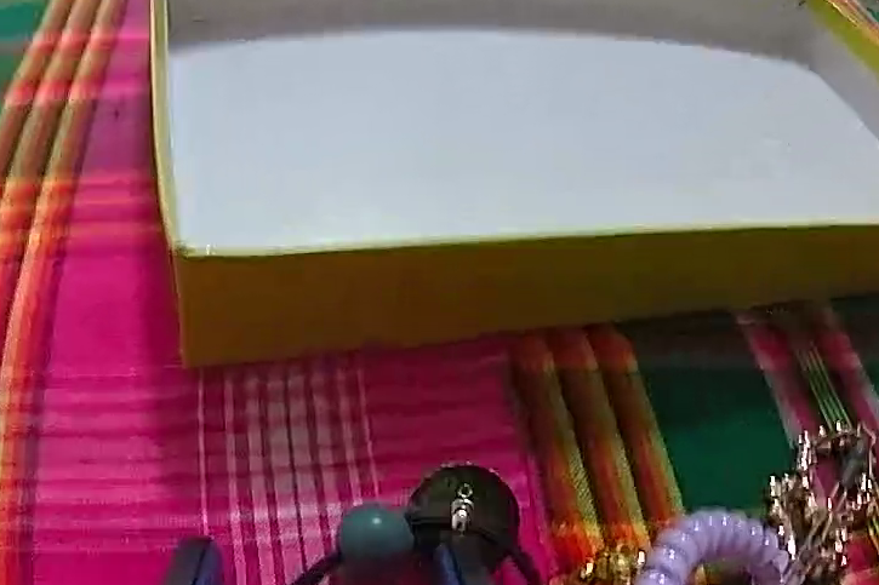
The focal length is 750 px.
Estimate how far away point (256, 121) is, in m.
0.199
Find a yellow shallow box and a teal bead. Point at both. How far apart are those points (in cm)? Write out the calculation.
Yellow shallow box: pixel (414, 132), depth ≈ 20.0 cm
Teal bead: pixel (374, 532), depth ≈ 12.3 cm
Offset across the image ≈ 9.4 cm
Depth offset = 20.0 − 12.3 = 7.7 cm
Distance = √(offset across the image² + depth offset²) = √(9.4² + 7.7²) = 12.2 cm
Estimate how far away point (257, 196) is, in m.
0.180
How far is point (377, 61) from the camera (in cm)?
22.0
